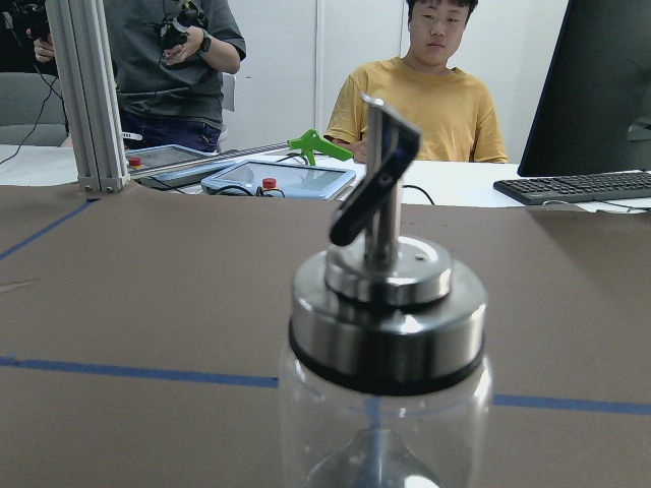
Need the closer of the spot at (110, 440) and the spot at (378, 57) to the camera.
spot at (110, 440)
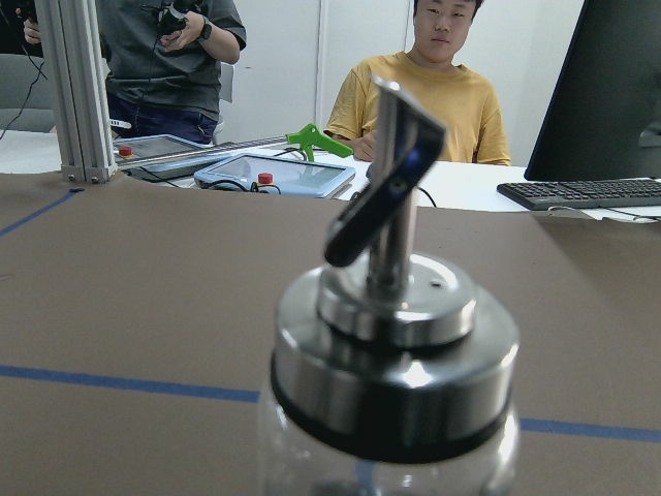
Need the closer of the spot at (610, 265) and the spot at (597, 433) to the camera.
spot at (597, 433)
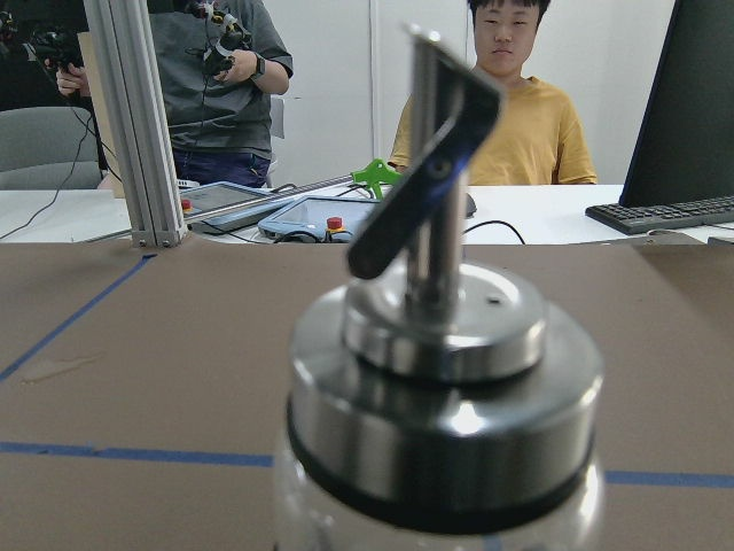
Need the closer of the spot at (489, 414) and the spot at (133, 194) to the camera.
spot at (489, 414)
